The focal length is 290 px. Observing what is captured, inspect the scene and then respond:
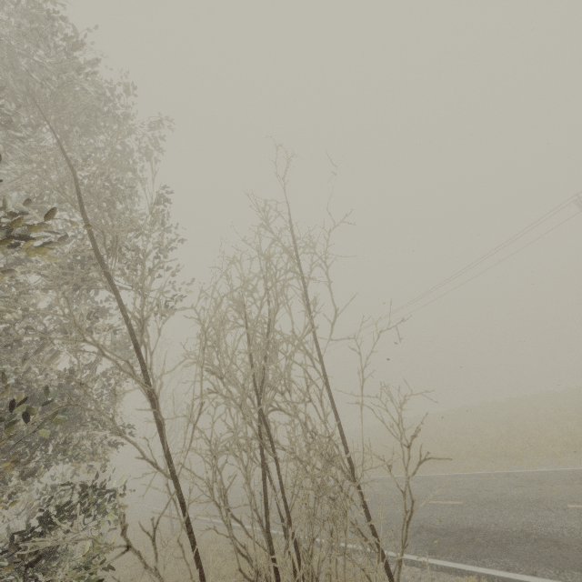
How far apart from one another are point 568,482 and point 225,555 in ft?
49.3

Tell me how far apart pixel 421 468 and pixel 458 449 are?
114 inches

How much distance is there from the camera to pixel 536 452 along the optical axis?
1488cm

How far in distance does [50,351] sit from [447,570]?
1310 centimetres

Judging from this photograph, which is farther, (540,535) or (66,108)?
(540,535)

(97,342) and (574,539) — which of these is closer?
(97,342)

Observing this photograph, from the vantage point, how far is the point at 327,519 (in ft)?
17.8

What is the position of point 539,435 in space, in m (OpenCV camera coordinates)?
(14.09, 8.16, 16.48)

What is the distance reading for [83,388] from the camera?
4.37 metres

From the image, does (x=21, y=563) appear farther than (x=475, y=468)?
No

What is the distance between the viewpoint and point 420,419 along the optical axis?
3409 cm

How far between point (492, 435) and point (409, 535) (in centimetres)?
1225

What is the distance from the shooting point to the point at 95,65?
6.24m

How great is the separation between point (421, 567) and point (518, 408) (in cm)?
2033

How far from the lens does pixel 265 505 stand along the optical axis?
5.22 m

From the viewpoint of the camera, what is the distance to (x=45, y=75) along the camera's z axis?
305 inches

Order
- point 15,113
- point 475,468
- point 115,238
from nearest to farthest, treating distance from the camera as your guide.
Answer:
point 115,238
point 15,113
point 475,468

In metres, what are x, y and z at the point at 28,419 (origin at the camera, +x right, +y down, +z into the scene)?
(-3.88, 1.90, 4.30)

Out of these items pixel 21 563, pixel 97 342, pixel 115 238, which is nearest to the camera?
pixel 97 342

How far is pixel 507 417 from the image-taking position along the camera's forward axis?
23.5 metres

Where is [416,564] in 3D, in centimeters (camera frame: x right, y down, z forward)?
(398, 871, 927)
